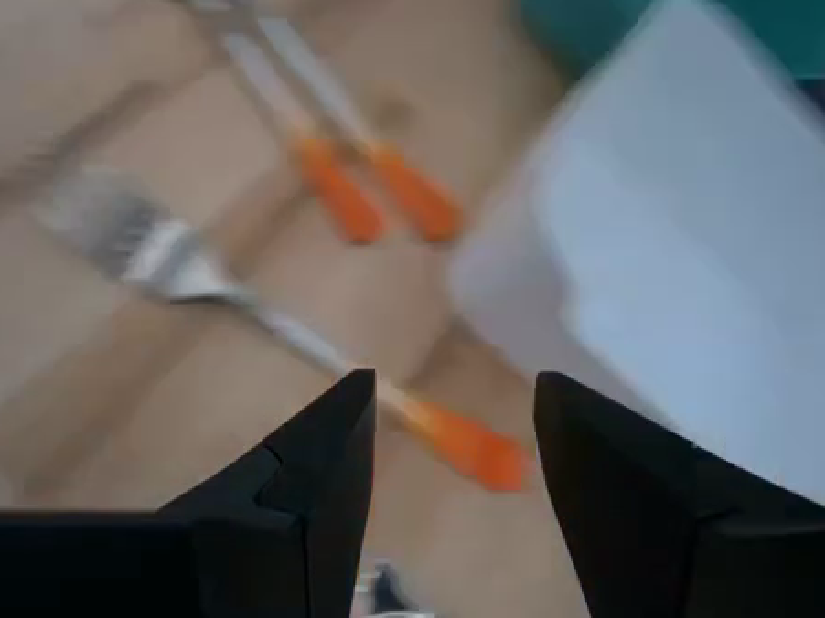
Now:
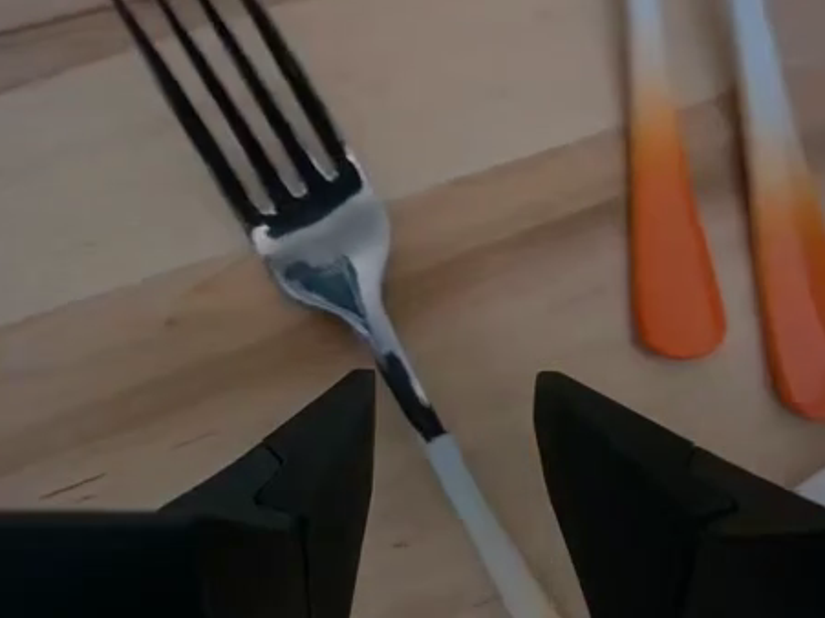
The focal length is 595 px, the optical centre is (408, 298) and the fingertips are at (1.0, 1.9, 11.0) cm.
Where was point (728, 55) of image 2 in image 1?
[314, 102]
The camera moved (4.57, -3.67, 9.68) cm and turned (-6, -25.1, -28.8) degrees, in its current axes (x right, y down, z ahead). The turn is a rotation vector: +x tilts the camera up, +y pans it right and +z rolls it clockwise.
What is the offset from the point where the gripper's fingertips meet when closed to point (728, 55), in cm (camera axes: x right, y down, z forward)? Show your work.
Match in image 1: (314, 102)
Lens distortion: small, but the point shifts too little to triangulate reliably
Depth ≈ 12.3 cm
Right of the camera = (x - centre x) * depth / focal length = (728 - 408) * 12.3 / 595 = 6.6 cm
Down from the camera = (y - centre y) * depth / focal length = (55 - 298) * 12.3 / 595 = -5.0 cm
Offset = (right, down, depth) - fingertips = (6.6, -5.0, 12.3) - (1.0, 1.9, 11.0) = (5.6, -6.9, 1.3) cm
Would closing now pinch that exact spot? no
